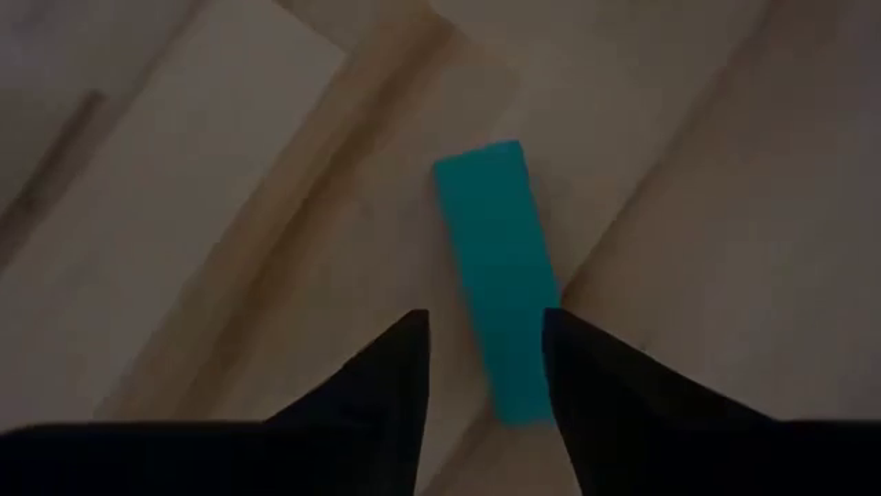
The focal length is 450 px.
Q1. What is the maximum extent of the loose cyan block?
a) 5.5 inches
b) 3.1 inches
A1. b) 3.1 inches

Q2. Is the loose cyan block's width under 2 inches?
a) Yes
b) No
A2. a) Yes

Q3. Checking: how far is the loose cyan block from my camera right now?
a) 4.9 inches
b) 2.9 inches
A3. a) 4.9 inches

